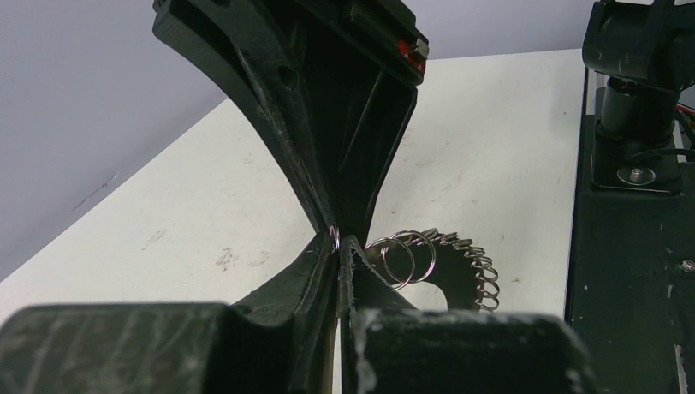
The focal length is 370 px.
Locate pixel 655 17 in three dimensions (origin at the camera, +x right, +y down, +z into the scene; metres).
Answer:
(0.248, -0.145, 0.294)

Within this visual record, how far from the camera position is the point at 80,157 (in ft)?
2.124

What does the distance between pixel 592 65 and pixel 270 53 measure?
360mm

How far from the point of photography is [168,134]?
784mm

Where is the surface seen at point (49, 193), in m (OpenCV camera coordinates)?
(-0.497, -0.006, 0.615)

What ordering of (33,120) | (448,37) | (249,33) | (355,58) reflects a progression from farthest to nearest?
(448,37) > (33,120) > (355,58) > (249,33)

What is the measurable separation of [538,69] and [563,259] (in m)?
0.373

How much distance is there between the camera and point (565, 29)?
62.5 centimetres

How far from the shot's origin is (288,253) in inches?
16.48

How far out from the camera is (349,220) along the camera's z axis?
154mm

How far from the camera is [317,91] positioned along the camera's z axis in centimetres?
14.3

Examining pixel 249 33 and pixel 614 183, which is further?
pixel 614 183

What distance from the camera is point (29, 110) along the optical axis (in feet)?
1.887

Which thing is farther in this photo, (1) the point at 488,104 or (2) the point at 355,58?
(1) the point at 488,104

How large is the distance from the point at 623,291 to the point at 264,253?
345 millimetres

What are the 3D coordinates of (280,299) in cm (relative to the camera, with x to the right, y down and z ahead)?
(-1.5, 2.2, 8.1)

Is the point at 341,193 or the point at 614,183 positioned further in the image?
the point at 614,183

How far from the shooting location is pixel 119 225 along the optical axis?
56.6cm

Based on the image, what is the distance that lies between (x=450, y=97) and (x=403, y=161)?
16.9 centimetres

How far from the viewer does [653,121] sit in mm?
363

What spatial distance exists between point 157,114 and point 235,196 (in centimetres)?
36.1

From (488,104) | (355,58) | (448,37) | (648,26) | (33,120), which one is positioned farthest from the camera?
(448,37)

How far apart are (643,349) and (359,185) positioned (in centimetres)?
24.4
